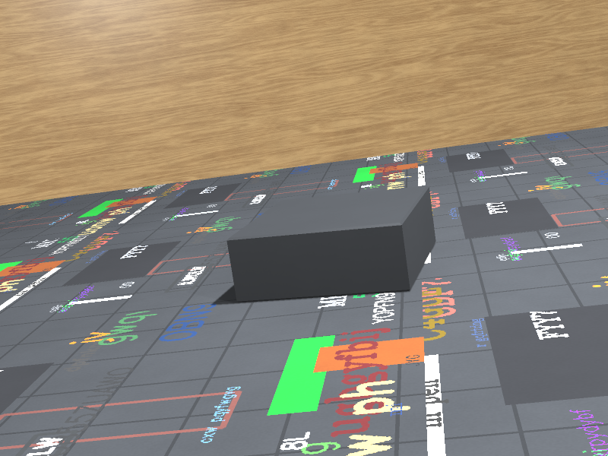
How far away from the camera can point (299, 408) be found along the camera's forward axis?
25.3 centimetres

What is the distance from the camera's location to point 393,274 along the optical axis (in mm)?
346

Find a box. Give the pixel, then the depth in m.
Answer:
[334,245], 0.349 m

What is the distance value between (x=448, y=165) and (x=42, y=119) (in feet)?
6.673

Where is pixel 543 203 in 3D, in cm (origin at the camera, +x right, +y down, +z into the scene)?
(11.5, -1.2, 46.2)

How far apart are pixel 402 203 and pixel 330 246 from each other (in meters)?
0.043

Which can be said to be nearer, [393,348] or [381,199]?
[393,348]

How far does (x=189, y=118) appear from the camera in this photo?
257.8cm

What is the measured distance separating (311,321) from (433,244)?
0.320 ft

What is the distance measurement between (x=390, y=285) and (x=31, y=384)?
129 mm

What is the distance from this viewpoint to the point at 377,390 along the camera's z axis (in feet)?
0.844

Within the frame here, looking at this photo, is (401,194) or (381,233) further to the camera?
(401,194)

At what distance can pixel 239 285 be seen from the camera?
36.3cm

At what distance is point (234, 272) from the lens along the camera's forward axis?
1.187ft

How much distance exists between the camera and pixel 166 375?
29.4 cm

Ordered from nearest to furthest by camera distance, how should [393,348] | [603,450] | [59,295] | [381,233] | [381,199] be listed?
[603,450]
[393,348]
[381,233]
[381,199]
[59,295]

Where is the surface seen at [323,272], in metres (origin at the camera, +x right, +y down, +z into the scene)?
(0.007, 0.016, 0.353)

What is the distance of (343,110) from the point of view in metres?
2.676
